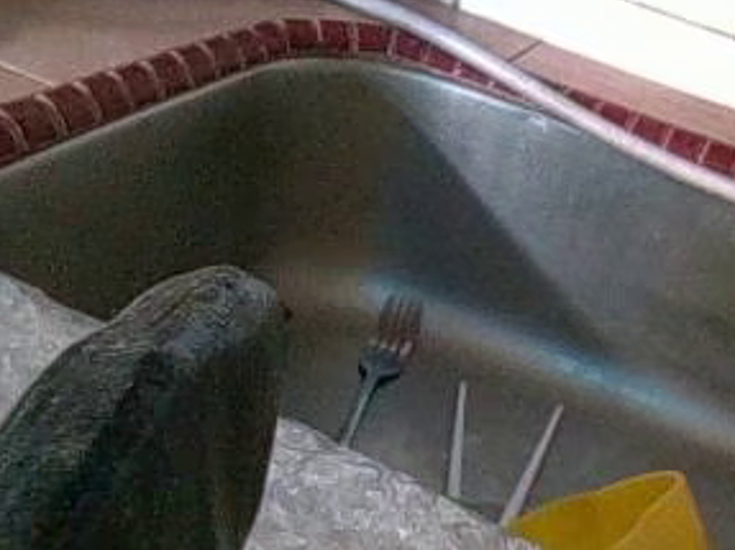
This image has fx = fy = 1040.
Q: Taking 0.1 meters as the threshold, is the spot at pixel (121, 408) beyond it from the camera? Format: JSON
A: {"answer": false}
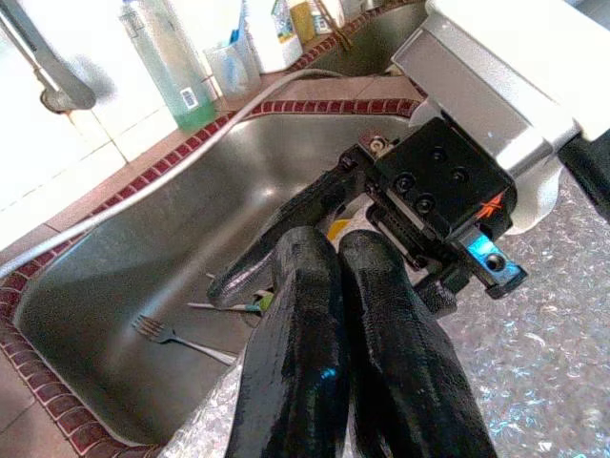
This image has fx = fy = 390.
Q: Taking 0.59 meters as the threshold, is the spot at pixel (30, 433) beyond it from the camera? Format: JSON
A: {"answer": false}
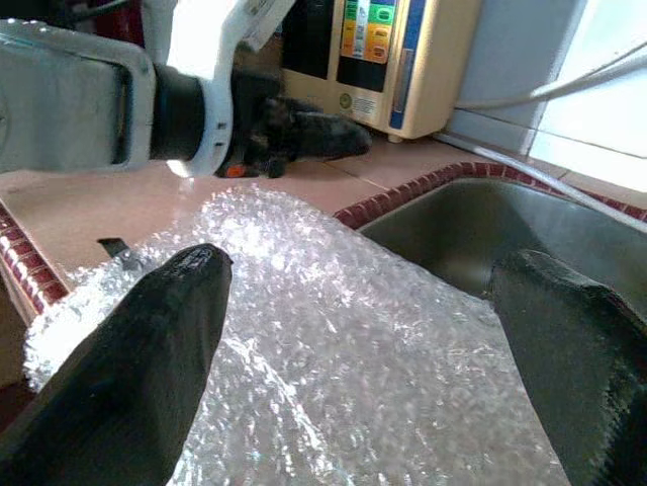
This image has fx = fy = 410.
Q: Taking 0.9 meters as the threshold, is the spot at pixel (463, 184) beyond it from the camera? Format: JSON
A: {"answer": false}
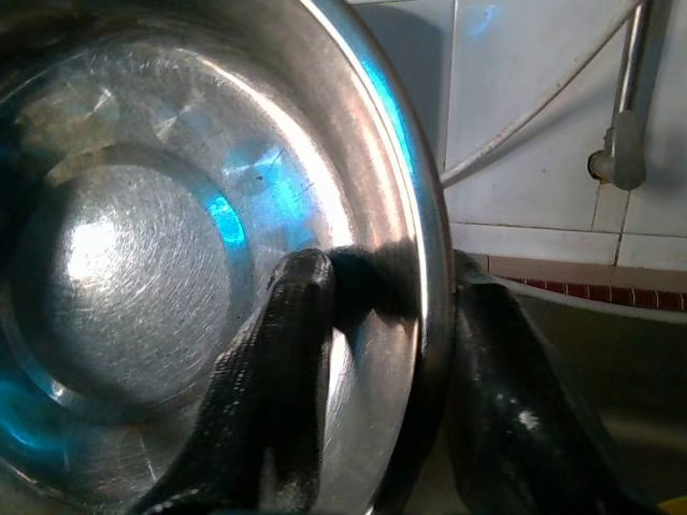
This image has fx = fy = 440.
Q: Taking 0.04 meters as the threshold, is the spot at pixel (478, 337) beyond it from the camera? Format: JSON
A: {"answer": true}
